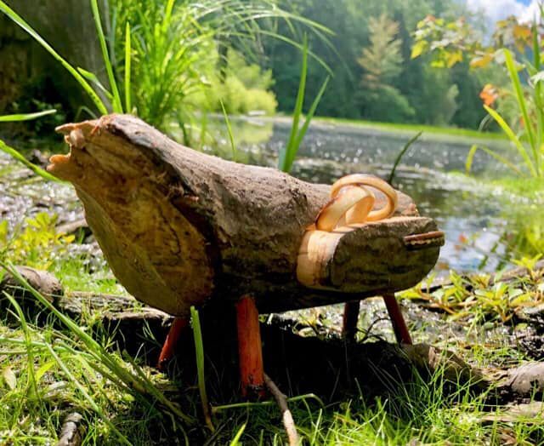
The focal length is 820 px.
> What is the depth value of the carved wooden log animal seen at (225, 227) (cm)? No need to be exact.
26 cm
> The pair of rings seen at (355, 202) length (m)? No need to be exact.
0.03 m
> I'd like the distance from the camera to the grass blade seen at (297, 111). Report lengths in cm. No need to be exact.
41 cm
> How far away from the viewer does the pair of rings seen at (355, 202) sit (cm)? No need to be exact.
28 cm
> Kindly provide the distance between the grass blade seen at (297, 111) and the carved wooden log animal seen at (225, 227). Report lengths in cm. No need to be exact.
16 cm
